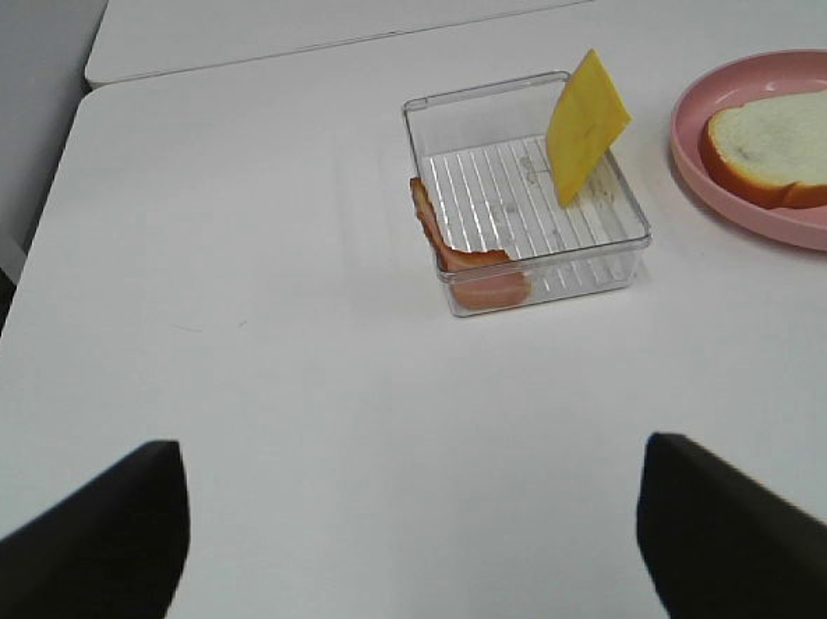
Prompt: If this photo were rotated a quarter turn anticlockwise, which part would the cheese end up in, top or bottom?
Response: top

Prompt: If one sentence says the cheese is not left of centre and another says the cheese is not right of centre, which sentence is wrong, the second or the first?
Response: the second

